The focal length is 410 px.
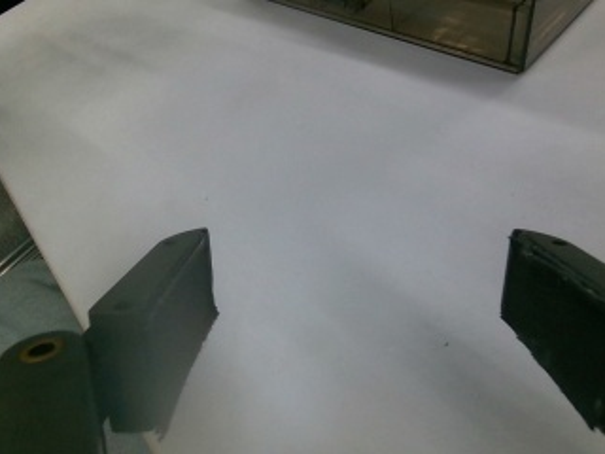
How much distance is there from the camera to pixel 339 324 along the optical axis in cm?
15.2

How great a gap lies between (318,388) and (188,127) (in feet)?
0.563

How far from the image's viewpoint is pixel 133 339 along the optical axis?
2.60 inches

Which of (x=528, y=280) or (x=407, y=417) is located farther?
(x=407, y=417)

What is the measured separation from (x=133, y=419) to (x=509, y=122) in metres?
0.183

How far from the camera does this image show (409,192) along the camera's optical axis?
17.5cm

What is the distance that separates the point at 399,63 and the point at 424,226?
10.8 centimetres

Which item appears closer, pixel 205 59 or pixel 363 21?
pixel 363 21

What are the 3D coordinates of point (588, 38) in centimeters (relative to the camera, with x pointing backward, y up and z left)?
(-19.4, 9.3, -14.1)

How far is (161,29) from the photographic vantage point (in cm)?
32.9

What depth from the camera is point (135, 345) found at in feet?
0.217

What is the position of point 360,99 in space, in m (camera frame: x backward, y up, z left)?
(-0.217, 0.068, -0.031)

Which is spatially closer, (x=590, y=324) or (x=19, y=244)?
(x=590, y=324)

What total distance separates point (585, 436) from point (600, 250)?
62mm

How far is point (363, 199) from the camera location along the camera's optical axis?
0.591ft

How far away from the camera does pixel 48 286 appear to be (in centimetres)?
31.2

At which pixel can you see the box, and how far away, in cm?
[449,23], 20.3 cm

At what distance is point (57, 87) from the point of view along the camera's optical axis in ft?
1.059
